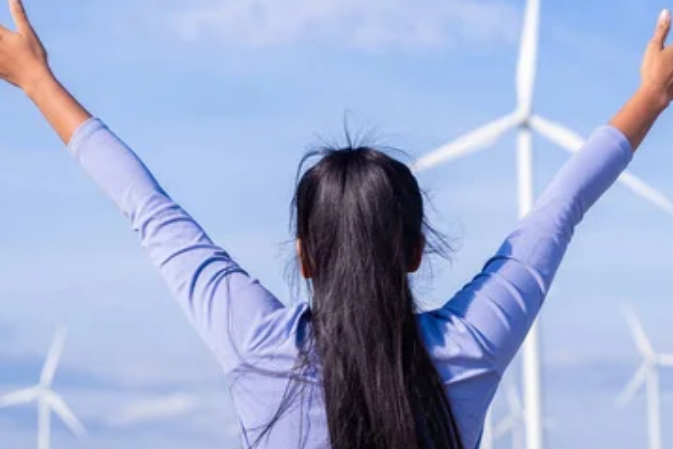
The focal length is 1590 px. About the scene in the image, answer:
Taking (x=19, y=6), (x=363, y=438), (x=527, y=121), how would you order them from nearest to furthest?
(x=363, y=438), (x=19, y=6), (x=527, y=121)

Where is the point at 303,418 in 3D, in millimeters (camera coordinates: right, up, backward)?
(-66, -386, -3175)

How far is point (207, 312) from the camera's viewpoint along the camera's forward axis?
3253mm

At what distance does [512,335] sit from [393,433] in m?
0.34

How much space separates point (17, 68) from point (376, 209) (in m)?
1.11

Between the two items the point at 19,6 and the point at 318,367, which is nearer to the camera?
the point at 318,367

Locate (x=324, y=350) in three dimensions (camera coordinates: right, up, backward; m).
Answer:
(-0.02, -0.25, -3.18)

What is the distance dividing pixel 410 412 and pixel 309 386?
215 millimetres

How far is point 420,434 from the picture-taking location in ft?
10.4

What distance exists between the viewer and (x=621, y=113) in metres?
3.95

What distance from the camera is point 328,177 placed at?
3335 mm

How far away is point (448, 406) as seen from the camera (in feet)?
10.5

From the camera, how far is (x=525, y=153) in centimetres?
3989

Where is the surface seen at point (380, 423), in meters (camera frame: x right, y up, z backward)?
(0.09, -0.39, -3.11)

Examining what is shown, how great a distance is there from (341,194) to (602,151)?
752 mm

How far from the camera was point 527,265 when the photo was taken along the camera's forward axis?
3.36m

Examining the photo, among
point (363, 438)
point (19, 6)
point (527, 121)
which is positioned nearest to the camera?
point (363, 438)

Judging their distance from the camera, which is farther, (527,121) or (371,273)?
(527,121)

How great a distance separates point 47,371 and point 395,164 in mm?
44738

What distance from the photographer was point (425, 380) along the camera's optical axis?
3.17m

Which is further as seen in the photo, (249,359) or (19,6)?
(19,6)

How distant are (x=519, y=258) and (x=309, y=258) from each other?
17.6 inches

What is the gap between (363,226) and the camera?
3256 millimetres
